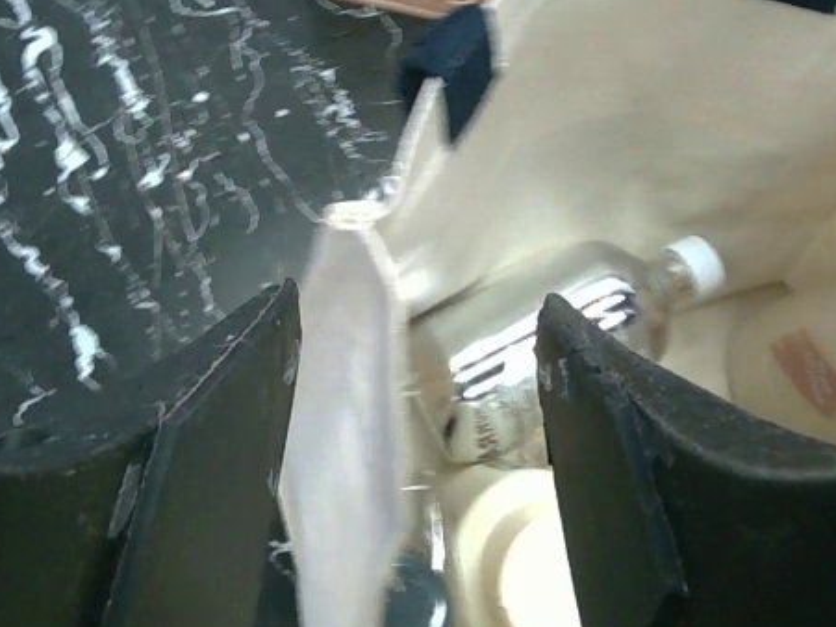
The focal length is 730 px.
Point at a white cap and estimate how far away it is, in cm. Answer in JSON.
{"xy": [697, 253], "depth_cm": 36.9}
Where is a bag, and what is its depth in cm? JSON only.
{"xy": [671, 75], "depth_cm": 31.9}
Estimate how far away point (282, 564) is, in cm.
36.3
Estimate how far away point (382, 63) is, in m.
0.448
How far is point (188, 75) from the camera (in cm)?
43.3
